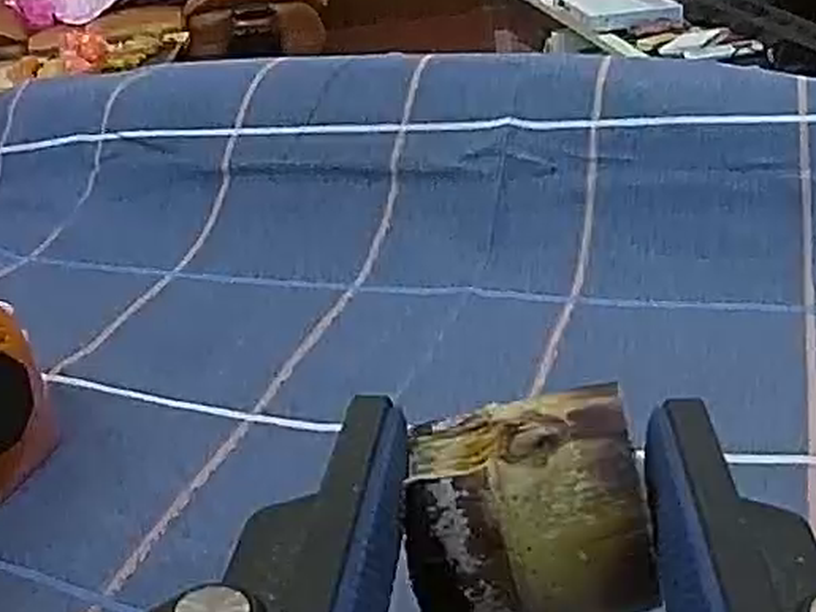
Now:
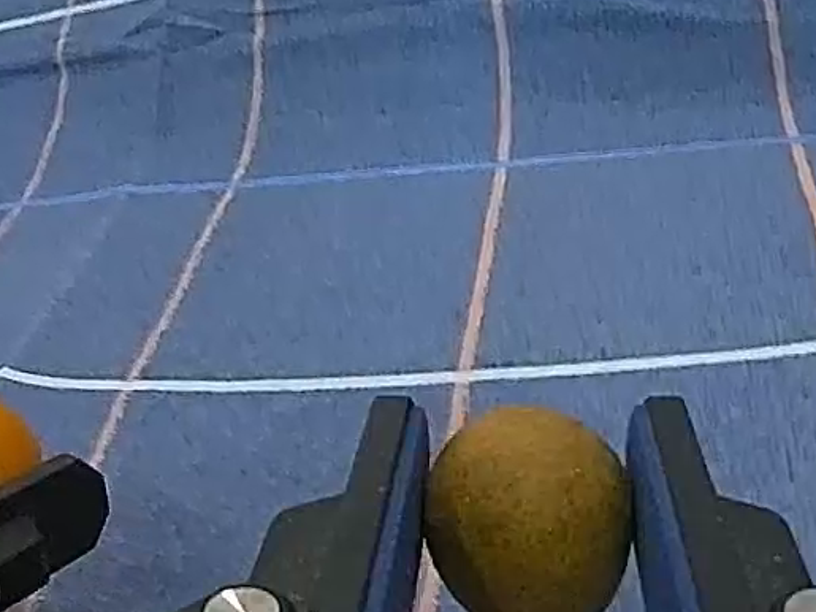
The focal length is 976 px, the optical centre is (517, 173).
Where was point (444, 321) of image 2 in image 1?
[790, 417]
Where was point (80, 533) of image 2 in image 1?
moved
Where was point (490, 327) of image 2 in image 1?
out of view
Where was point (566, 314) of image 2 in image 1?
out of view
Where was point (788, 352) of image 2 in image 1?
out of view
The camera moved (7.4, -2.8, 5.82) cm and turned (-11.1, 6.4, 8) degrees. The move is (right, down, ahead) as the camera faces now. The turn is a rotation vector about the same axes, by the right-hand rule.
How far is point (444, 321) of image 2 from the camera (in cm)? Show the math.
Same point in image 1: (790, 417)
Lens distortion: too large to triangulate
Depth ≈ 24.0 cm
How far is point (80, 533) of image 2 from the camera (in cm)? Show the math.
Same point in image 1: it moved, so can't triangulate
Depth ≈ 15.0 cm
